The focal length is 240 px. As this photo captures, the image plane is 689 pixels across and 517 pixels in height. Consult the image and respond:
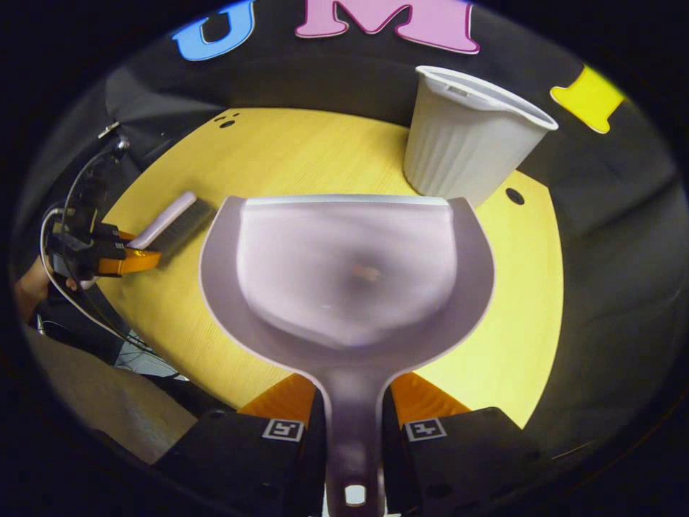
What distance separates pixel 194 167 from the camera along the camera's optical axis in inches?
17.26

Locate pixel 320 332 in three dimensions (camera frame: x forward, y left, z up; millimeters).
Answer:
(149, 17, -57)

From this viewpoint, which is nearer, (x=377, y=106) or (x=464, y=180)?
(x=464, y=180)

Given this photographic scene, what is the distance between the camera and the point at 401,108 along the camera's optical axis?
42.2cm

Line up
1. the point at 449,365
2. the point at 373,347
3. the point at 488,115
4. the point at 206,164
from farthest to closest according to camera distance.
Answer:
the point at 206,164, the point at 449,365, the point at 488,115, the point at 373,347

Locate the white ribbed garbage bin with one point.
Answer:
(470,140)

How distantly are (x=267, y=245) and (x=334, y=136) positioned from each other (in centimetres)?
43.0

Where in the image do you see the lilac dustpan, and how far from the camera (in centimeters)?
(352,280), 16.1 centimeters

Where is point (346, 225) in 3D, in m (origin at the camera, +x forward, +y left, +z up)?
(0.167, -0.001, 0.028)

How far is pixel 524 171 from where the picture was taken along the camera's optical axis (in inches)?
16.61

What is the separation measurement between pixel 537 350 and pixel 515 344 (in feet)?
0.201

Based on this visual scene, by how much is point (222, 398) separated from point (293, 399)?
25.5 centimetres

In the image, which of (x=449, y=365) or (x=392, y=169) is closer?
(x=449, y=365)

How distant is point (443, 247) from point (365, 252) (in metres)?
0.059

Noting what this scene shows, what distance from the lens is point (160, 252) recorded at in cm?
26.3

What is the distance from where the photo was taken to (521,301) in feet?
0.956

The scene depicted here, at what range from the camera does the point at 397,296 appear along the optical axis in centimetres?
15.5

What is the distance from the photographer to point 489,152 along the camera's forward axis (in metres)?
0.224

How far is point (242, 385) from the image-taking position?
246 millimetres
